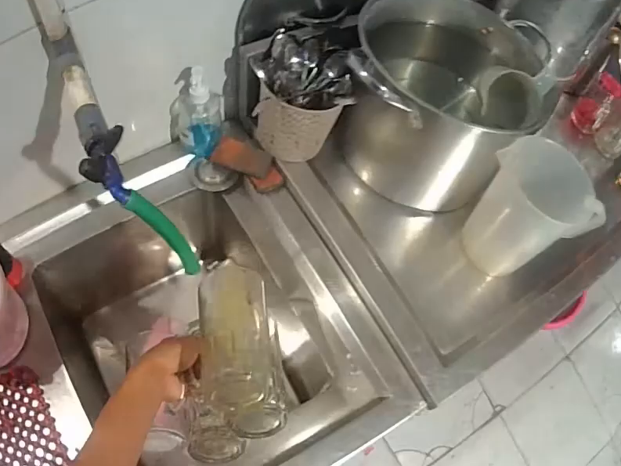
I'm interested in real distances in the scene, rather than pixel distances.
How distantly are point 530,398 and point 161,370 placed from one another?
1513mm

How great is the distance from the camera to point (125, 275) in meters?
0.96

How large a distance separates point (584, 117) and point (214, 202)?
2.840 ft

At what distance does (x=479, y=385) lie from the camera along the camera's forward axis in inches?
61.23

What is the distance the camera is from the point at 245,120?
838 millimetres

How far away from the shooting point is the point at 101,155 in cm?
42.1

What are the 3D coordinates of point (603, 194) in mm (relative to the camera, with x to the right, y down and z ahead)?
(649, -104, 925)

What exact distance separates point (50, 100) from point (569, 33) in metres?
0.88

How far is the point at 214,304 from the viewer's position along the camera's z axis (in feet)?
1.91

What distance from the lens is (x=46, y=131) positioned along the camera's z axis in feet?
2.07

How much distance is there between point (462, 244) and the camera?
80.2cm

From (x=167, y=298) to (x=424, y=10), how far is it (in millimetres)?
792

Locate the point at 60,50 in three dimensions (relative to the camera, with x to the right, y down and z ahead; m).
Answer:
(-0.297, -0.235, 0.505)

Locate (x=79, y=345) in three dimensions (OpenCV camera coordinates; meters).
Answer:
(-0.475, 0.224, 0.892)

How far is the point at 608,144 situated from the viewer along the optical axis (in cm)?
96.5

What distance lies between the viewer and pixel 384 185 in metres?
0.83
